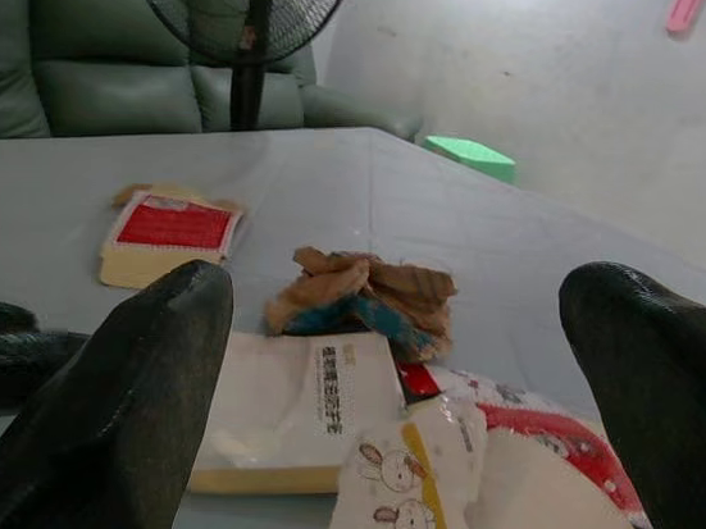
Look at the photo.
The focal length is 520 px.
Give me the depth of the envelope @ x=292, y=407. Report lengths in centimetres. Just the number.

25.2

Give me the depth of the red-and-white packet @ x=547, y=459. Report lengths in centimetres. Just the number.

21.4

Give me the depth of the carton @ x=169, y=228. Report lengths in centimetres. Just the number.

38.1

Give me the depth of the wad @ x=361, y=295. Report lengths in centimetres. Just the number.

32.7

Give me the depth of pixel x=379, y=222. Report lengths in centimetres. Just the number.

52.6

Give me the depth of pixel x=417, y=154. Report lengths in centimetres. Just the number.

81.1

